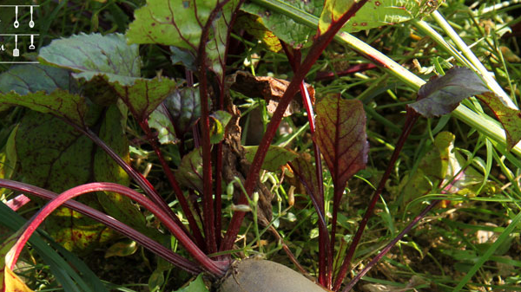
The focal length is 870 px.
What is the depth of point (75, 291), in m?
0.63
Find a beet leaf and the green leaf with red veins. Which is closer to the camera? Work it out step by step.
Beet leaf: at (109, 70), depth ≈ 56.9 cm
Green leaf with red veins: at (71, 169), depth ≈ 67.1 cm
Compare the depths: 56.9 < 67.1
Closer to the camera: beet leaf
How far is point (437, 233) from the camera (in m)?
0.75
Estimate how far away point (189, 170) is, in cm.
64.1
